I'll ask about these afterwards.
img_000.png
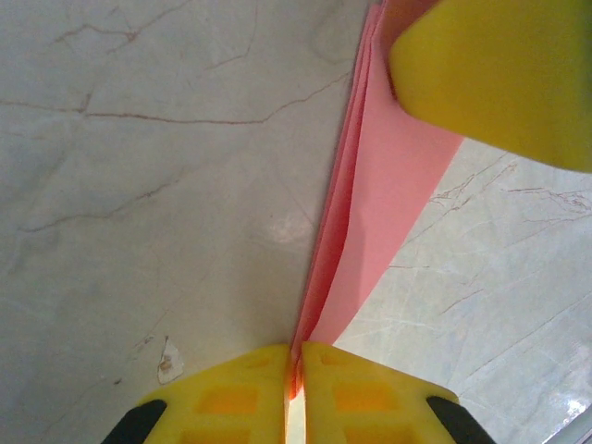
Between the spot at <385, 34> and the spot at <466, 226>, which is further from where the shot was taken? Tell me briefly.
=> Farther: the spot at <466, 226>
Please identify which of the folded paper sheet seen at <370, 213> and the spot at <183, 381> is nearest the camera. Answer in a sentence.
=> That would be the spot at <183, 381>.
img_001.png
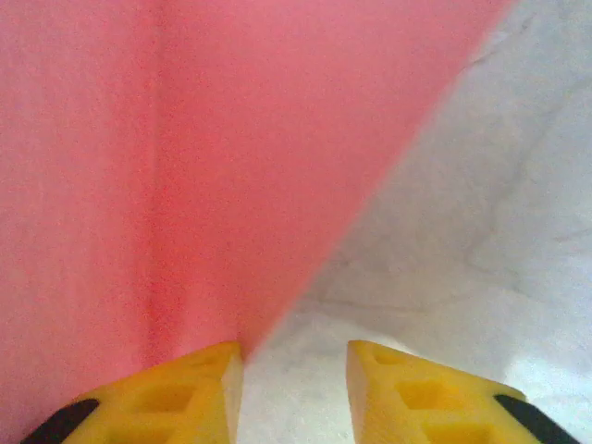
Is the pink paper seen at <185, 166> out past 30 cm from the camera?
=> No.
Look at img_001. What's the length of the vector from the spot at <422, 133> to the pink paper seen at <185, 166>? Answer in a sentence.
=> I get 7.3 cm.
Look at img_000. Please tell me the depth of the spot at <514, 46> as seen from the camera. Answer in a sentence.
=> It's 5.1 cm away.
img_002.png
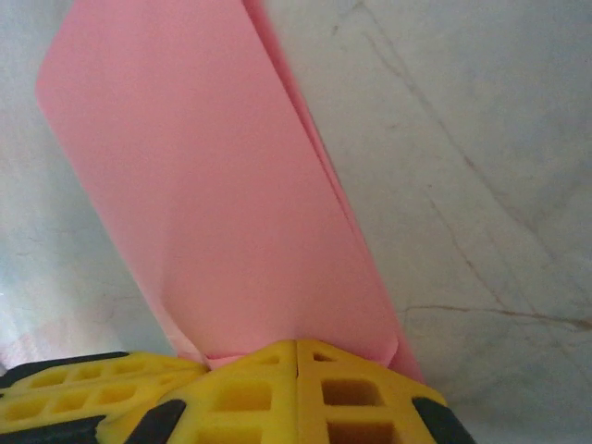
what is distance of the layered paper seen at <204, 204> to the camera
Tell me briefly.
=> Looks like 9.7 cm.
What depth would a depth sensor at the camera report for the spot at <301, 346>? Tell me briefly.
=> Roughly 8.5 cm from the viewpoint.
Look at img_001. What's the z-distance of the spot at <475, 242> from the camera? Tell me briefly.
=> Estimated at 9.5 cm.
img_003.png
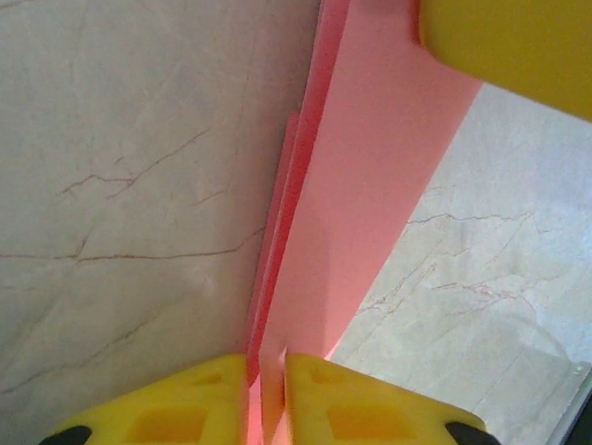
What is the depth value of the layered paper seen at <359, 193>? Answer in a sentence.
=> That's 10.6 cm.
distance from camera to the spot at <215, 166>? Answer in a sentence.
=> That's 8.1 cm.
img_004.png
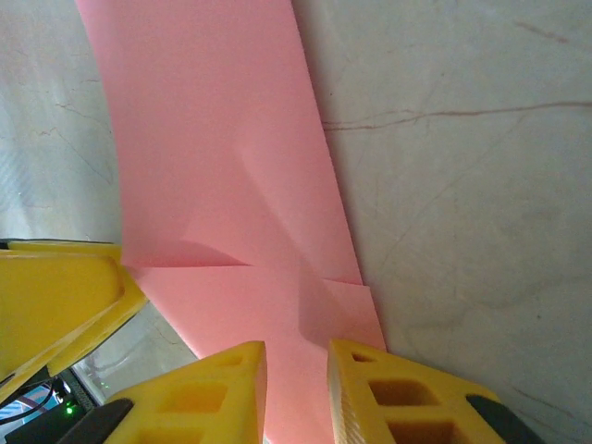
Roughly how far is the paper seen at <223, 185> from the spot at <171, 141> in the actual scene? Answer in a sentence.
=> They're about 2.6 cm apart.
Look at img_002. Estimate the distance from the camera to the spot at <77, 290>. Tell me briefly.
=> Looks like 18.3 cm.
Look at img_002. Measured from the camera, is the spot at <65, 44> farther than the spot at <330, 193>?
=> Yes.
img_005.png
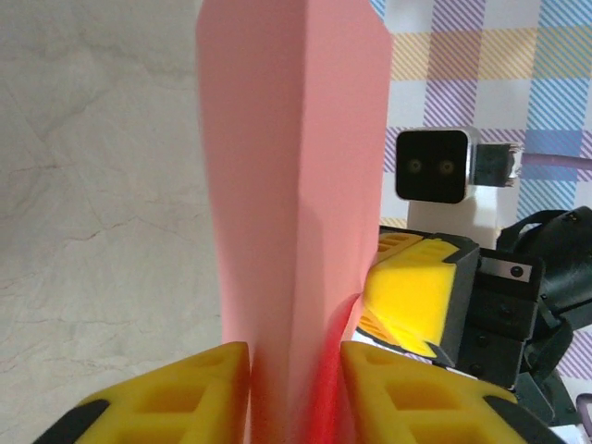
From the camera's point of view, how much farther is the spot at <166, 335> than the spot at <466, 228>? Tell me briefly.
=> 14.1 cm farther.
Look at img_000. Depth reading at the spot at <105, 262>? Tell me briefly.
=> Roughly 6.6 cm.
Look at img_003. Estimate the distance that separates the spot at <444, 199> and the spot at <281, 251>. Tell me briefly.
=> 7.2 cm
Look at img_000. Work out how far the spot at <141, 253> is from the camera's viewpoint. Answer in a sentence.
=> The spot at <141, 253> sits about 6.8 cm away.
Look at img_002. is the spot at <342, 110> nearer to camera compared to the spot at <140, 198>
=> Yes.
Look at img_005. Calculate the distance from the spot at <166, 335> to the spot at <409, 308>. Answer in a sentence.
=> The distance is about 27.4 cm.
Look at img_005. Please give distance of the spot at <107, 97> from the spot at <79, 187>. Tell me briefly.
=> Roughly 6.6 cm.
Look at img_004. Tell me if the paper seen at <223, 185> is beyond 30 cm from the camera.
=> No.
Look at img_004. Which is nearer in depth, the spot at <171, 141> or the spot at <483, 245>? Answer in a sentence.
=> That's the spot at <483, 245>.
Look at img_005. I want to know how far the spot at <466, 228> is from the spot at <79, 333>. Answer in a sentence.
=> The distance is about 25.6 cm.
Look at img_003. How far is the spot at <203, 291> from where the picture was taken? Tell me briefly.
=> Maybe 8.4 cm.
